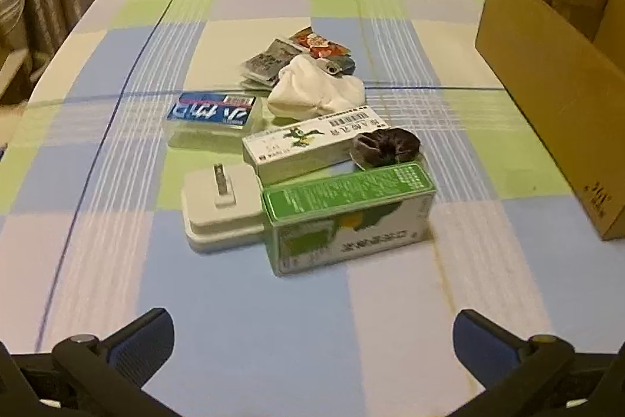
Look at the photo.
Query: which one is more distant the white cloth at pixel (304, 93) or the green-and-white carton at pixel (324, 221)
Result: The white cloth.
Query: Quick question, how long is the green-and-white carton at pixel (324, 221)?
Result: 12.0cm.
